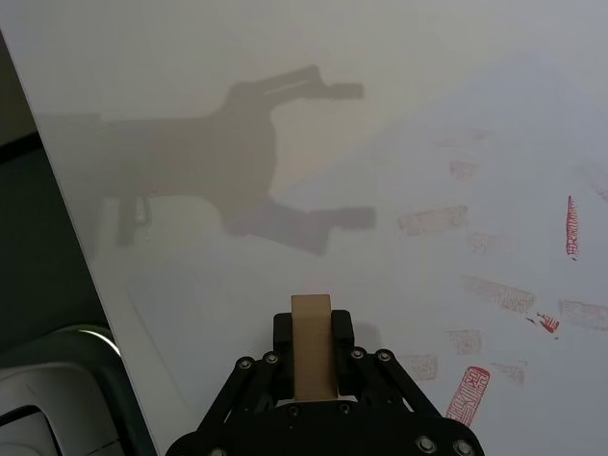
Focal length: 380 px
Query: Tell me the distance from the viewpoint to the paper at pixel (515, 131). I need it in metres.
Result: 0.240
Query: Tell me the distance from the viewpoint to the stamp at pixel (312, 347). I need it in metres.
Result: 0.160
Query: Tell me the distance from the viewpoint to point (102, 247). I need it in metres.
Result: 0.222
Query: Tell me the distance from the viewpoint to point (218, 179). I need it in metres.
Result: 0.233
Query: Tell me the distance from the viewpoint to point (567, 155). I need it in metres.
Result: 0.234
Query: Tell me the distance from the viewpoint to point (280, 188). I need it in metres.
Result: 0.231
